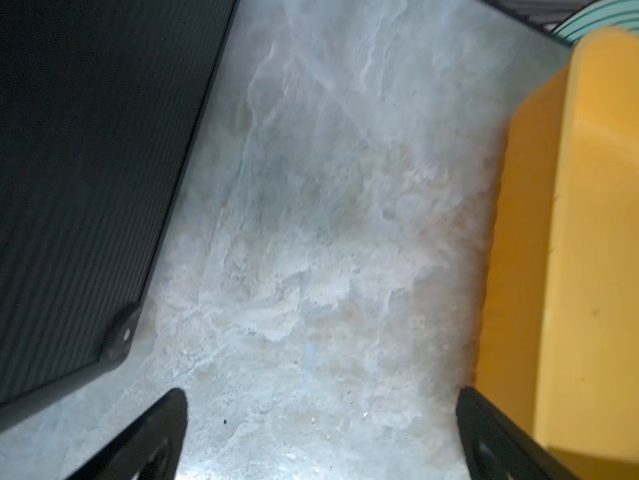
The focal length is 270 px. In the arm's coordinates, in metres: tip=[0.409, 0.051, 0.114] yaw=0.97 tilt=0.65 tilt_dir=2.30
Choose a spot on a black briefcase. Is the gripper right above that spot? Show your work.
Black briefcase: pixel (59, 188)
Spot straight below the gripper: (295, 342)
Offset right in the picture ≈ -0.090 m
Offset up in the picture ≈ 0.067 m
Picture right, in the arm's axes = (cos(yaw), sin(yaw)) = (cos(0.97), sin(0.97)) = (0.565, 0.825)
Picture up, in the arm's axes = (-sin(yaw), cos(yaw)) = (-0.825, 0.565)
Move = offset right × picture right + offset up × picture up = -0.090 × (0.565, 0.825) + 0.067 × (-0.825, 0.565) = (-0.106, -0.036) m
Target = tip + move = (0.409, 0.051) + (-0.106, -0.036) = (0.303, 0.015) m
Length of the move = √((-0.106)² + (-0.036)²) = 0.112 m
Lined up (within 0.02 m)? 0.112 ≥ 0.02, so no
